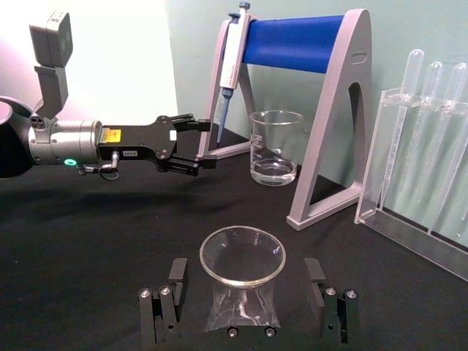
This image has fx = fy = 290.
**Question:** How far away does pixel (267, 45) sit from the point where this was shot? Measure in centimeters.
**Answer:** ~44.6 centimeters

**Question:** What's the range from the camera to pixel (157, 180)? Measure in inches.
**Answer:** ~21.3 inches

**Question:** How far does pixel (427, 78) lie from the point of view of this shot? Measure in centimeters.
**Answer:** ~30.7 centimeters

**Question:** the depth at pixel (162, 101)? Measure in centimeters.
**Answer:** ~106.5 centimeters

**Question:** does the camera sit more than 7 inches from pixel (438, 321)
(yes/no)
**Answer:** yes

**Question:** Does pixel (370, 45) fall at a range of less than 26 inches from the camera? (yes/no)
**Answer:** yes

